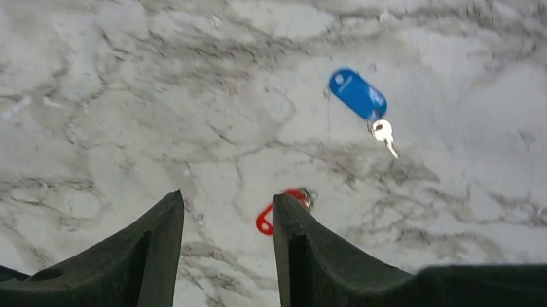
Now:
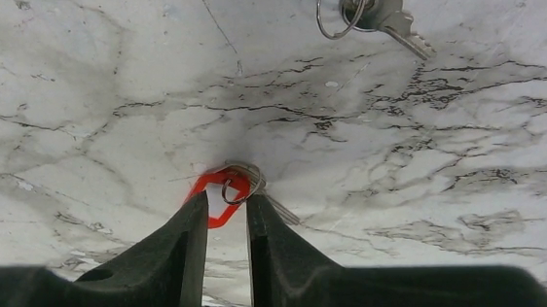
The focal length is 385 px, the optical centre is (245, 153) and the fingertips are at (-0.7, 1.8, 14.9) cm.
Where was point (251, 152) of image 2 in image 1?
[314, 185]
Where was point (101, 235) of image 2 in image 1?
[195, 226]
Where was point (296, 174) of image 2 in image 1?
[329, 206]
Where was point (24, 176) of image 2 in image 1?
[192, 166]
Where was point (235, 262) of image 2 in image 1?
[262, 279]
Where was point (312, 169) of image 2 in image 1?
[338, 205]
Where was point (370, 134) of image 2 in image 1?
[368, 190]
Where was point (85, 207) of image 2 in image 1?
[205, 199]
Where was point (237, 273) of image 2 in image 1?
[257, 293]
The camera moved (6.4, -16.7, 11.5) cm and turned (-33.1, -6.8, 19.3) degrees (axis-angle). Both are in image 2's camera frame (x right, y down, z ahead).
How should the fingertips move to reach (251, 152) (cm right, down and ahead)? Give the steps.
Same point in image 1: (314, 185)
Lens distortion: small
Corrected for the turn = (314, 185) rotated by (33.1, 6.8, -19.3) degrees = (343, -94)
Parallax in y = -94 - 152 = -246 px
Pixels from centre = -94 - 153 = -247 px
Depth = (focal length * move down - pixels from centre * move ahead) / parallax = (385 * (-16.7) - (-247) * 11.5) / (-246) = (-6429.5 - (-2840.5)) / (-246) = -3589 / (-246) = 14.6 cm
Right of the camera = (x - centre x) * depth / focal length = (251 - 245) * 14.6 / 385 = 0.2 cm
Down from the camera = (y - centre y) * depth / focal length = (152 - 153) * 14.6 / 385 = 0.0 cm
From the fingertips = (right, down, depth) - fingertips = (0.2, 0.0, 14.6) - (-0.7, 1.8, 14.9) = (0.9, -1.8, -0.3) cm
Between the fingers? maybe
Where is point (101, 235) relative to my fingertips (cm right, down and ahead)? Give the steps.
Same point in image 1: (195, 226)
Lens distortion: small
Corrected for the turn = (195, 226) rotated by (33.1, 6.8, -19.3) degrees = (229, 5)
Parallax in y = 5 - 235 = -230 px
Pixels from centre = 5 - 153 = -148 px
Depth = (focal length * move down - pixels from centre * move ahead) / parallax = (385 * (-16.7) - (-148) * 11.5) / (-230) = (-6429.5 - (-1702)) / (-230) = -4727.5 / (-230) = 20.6 cm
Right of the camera = (x - centre x) * depth / focal length = (101 - 245) * 20.6 / 385 = -7.7 cm
Down from the camera = (y - centre y) * depth / focal length = (235 - 153) * 20.6 / 385 = 4.4 cm
From the fingertips = (right, down, depth) - fingertips = (-7.7, 4.4, 20.6) - (-0.7, 1.8, 14.9) = (-7.0, 2.6, 5.7) cm
Between the fingers? no
